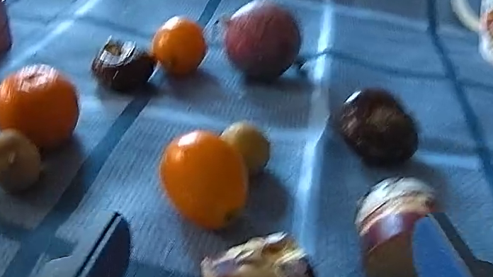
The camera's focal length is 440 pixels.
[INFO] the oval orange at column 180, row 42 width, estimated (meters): 0.036
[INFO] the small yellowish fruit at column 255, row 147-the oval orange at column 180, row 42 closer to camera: small yellowish fruit
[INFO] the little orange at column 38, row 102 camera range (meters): 0.188
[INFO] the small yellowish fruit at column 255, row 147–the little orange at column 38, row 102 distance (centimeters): 10.7
